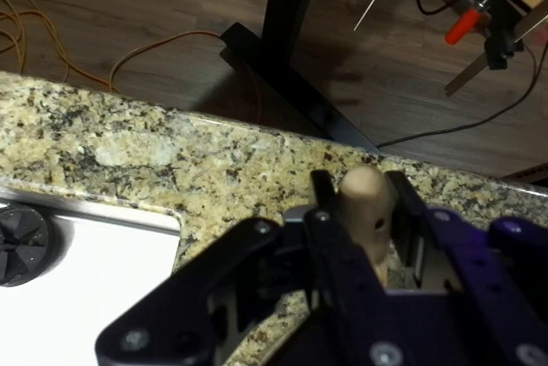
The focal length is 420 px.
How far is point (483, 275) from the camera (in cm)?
9.6
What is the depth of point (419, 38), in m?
1.437
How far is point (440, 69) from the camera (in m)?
1.421
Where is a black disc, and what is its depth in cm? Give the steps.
Pixel: (7, 245)
Edges: (10, 205), (12, 286)
Span in the image = √((12 - 10)² + (286 - 205)²) = 81 px
Real span ≈ 8.6 cm
Depth = focal length × real span / span in the image = 420 × 8.6 / 81 = 44.6 cm
